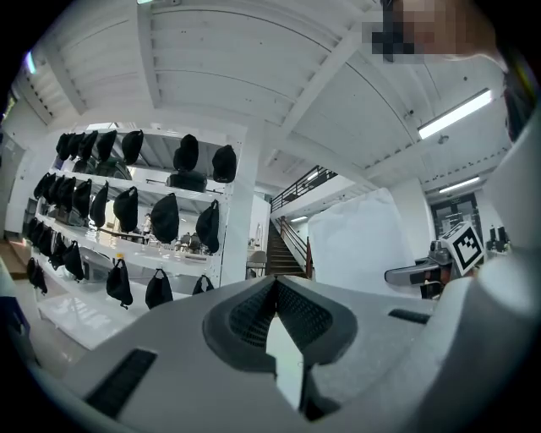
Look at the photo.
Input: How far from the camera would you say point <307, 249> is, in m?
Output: 3.605 metres
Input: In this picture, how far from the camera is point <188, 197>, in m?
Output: 0.648 metres
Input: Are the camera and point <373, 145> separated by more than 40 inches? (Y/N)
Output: Y
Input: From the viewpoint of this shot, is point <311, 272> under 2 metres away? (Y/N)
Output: N
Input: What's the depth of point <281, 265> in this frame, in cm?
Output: 355.2 centimetres
